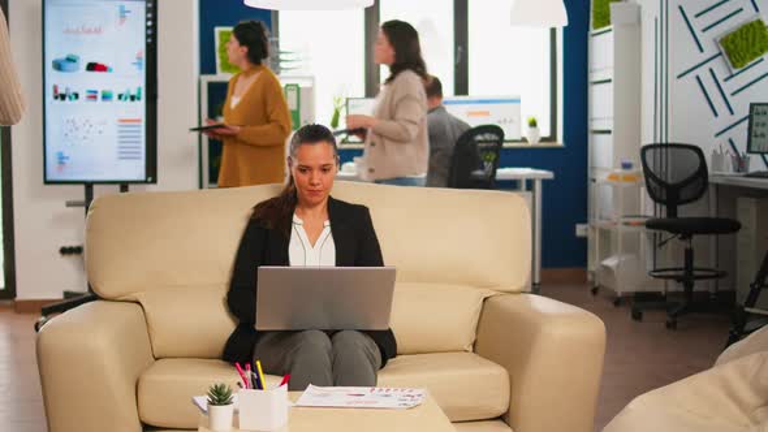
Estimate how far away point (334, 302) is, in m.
3.152
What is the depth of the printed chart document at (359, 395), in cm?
262.5
